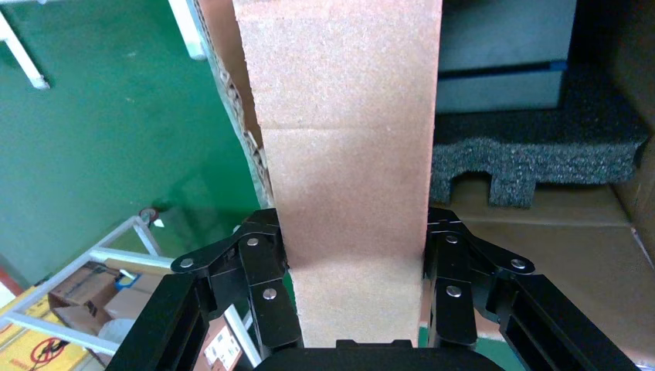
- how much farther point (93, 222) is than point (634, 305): 1494 millimeters
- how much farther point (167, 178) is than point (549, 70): 1043 millimeters
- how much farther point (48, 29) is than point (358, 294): 934 millimeters
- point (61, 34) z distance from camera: 1073 millimeters
